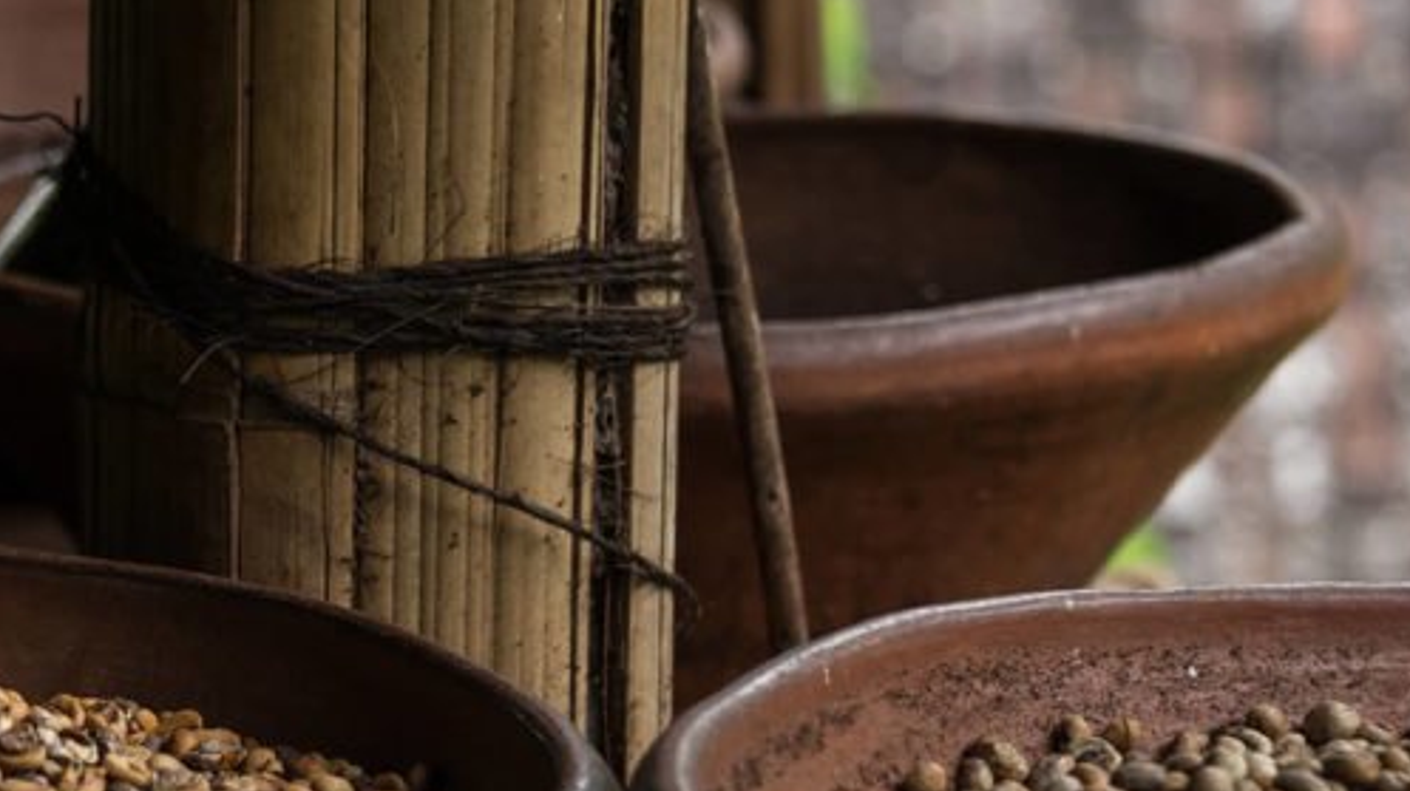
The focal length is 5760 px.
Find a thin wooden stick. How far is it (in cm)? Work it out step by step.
Pixel: (741, 347)
Edges: (693, 35), (792, 647)
Apparent size = sqrt((792 - 693)^2 + (647 - 35)^2) = 620 px
Physical size ≈ 11.9 cm
Depth = focal length * physical size / apparent size = 5760 * 11.9 / 620 = 110.6 cm
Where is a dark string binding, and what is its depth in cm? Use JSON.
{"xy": [387, 318], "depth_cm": 106.0}
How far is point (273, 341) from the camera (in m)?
1.067
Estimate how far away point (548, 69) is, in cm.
105.0
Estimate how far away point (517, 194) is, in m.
1.056
